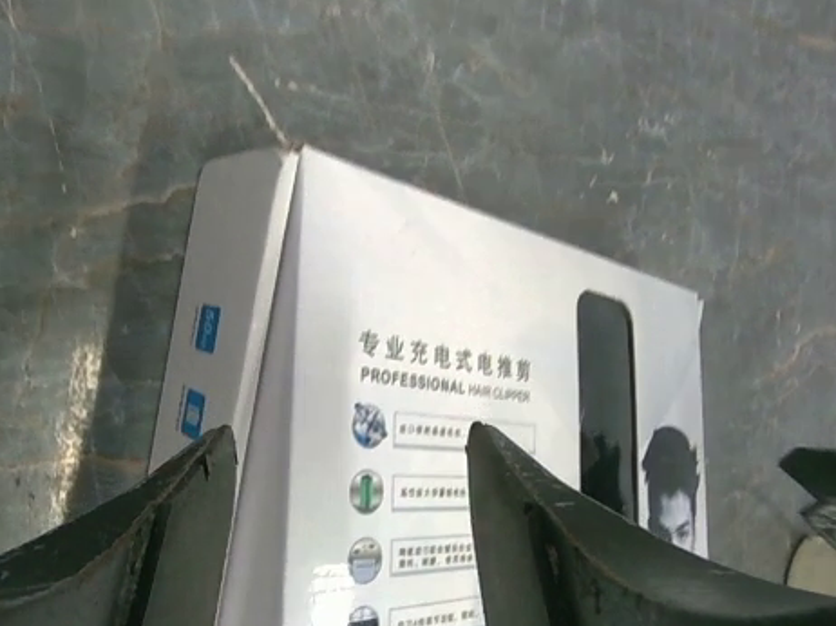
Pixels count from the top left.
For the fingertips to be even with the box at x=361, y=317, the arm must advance 7 cm.
